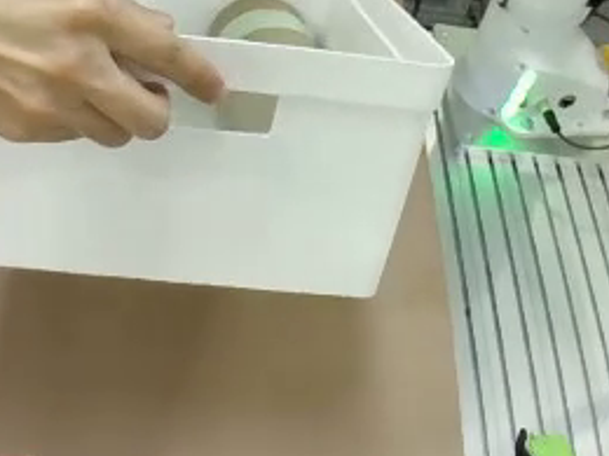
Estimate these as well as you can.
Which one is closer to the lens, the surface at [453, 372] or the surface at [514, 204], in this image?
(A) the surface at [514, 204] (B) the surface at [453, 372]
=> (B) the surface at [453, 372]
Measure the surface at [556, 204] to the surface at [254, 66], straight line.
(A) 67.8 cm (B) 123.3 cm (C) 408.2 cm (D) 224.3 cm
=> (A) 67.8 cm
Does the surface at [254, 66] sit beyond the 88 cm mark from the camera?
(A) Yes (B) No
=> (B) No
